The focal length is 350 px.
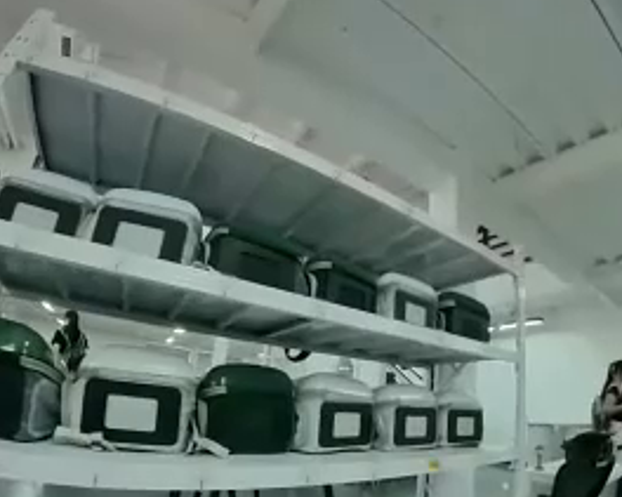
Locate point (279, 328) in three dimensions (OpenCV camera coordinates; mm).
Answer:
(-115, 272, 1232)

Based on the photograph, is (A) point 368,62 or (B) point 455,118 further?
(B) point 455,118

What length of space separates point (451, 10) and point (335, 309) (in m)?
1.499

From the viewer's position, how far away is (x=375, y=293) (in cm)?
125.6

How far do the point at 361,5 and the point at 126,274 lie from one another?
156.2 centimetres

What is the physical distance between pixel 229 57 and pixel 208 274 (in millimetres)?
1324

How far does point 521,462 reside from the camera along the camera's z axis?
44.02 inches

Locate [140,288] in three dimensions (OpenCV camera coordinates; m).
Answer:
(-0.453, 0.091, 0.945)

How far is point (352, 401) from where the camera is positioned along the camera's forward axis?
1081 millimetres

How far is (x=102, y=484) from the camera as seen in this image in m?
0.572

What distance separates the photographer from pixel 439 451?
1083mm

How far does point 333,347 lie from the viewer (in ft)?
5.007

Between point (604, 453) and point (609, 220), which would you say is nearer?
point (604, 453)

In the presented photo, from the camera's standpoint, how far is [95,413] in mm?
746

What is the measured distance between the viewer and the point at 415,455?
3.236 feet

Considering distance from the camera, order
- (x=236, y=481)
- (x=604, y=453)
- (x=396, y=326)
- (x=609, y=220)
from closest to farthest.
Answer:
(x=236, y=481) → (x=396, y=326) → (x=604, y=453) → (x=609, y=220)

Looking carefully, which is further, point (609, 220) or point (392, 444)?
point (609, 220)

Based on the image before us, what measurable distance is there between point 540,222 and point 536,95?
1421 millimetres

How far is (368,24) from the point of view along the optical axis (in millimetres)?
1671

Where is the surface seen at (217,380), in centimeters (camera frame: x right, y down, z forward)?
(-26.1, 34.2, 92.9)

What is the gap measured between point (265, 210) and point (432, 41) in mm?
1193

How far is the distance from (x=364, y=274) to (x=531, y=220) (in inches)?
86.89

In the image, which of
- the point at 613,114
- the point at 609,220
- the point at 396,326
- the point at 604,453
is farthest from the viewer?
the point at 609,220
